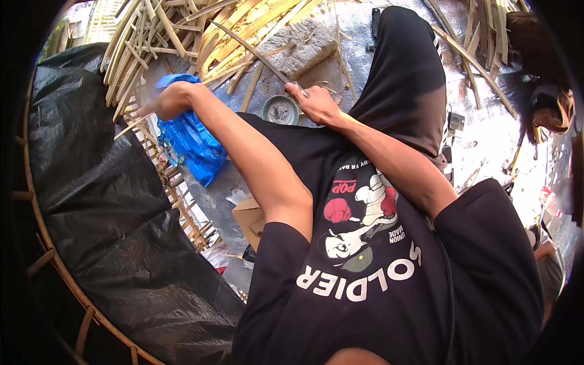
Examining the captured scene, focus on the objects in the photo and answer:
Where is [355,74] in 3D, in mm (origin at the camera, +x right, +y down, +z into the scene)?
(177, -326, 498)

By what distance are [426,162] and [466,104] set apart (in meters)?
0.465

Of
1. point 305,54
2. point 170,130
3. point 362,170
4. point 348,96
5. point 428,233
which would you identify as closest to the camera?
point 428,233

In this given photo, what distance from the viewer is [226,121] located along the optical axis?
271 mm

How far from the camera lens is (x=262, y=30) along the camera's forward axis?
1.699ft

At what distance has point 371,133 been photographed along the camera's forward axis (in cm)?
32.2

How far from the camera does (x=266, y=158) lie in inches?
10.88

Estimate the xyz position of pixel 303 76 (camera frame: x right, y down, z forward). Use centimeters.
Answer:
(1.5, -33.8, 55.0)

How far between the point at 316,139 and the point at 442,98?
0.298 m

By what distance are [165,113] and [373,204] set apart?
0.408 m

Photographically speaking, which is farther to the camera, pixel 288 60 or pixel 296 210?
pixel 288 60

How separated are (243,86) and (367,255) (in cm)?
67.1

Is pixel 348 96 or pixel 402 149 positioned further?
pixel 348 96

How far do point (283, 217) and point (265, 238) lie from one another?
1.68 inches

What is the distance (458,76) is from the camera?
0.370m

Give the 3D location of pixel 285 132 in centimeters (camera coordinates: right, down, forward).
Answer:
(-3.3, -11.5, 44.5)

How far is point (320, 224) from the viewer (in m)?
0.309

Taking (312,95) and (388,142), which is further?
(312,95)

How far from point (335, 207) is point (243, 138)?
0.644 feet

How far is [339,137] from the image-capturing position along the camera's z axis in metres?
0.420

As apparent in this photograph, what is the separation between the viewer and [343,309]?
17.3cm

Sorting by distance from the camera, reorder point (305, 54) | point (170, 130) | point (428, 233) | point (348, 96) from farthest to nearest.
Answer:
point (170, 130), point (348, 96), point (305, 54), point (428, 233)

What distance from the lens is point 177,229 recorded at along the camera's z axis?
115.9 cm
